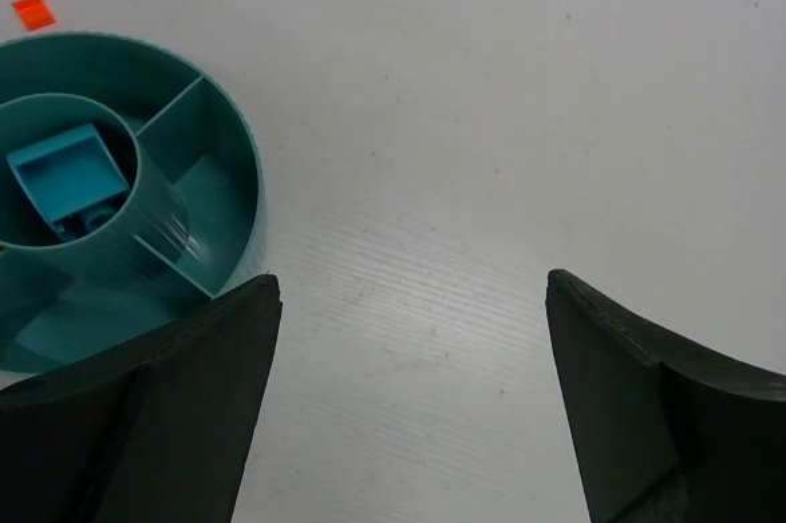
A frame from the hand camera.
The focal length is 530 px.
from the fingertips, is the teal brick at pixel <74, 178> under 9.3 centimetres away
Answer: No
